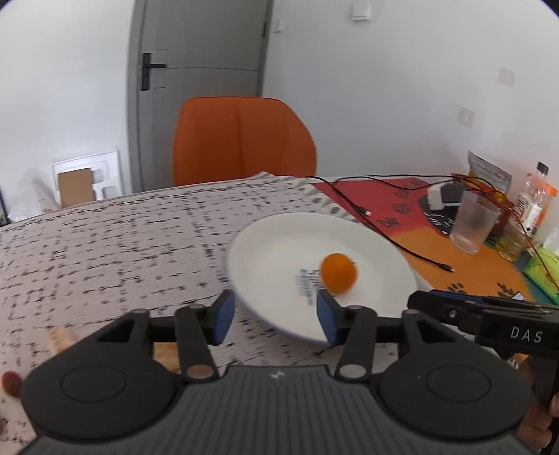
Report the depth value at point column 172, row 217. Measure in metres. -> 0.369 m.
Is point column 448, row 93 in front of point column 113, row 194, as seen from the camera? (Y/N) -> Y.
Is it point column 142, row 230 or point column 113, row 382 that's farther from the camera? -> Point column 142, row 230.
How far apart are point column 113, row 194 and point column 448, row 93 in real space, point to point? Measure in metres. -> 1.802 m.
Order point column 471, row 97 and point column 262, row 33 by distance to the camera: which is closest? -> Point column 471, row 97.
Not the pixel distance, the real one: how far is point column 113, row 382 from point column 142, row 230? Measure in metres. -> 0.325 m.
